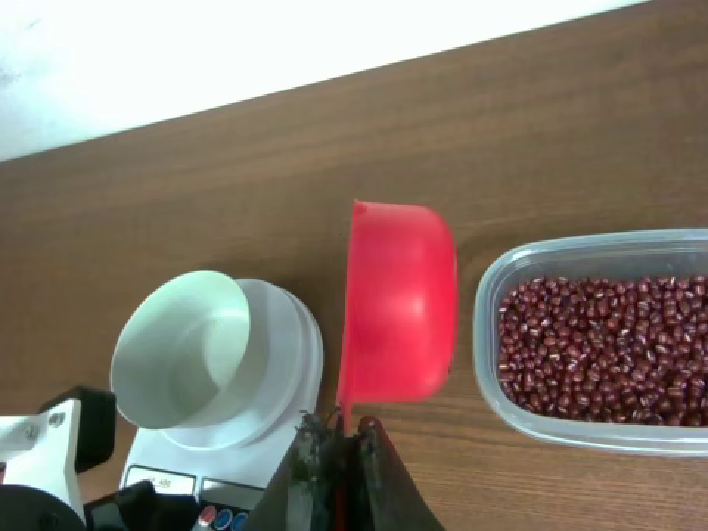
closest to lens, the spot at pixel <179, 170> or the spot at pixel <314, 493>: the spot at pixel <314, 493>
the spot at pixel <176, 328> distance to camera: 393 mm
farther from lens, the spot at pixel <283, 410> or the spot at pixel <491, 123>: the spot at pixel <491, 123>
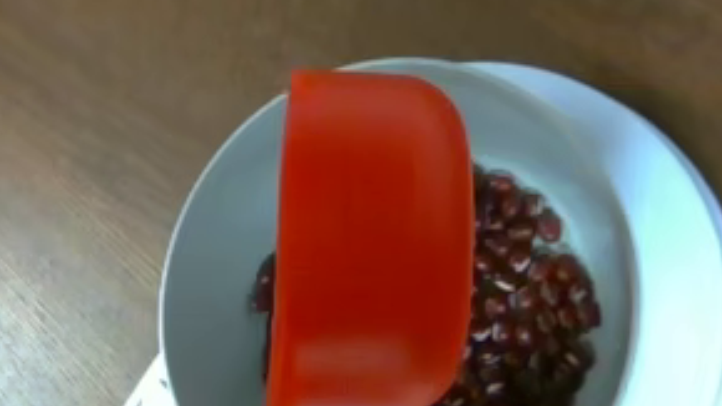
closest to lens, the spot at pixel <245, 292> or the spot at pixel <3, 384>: the spot at pixel <245, 292>
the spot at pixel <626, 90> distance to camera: 268 mm
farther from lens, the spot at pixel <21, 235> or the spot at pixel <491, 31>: the spot at pixel <21, 235>
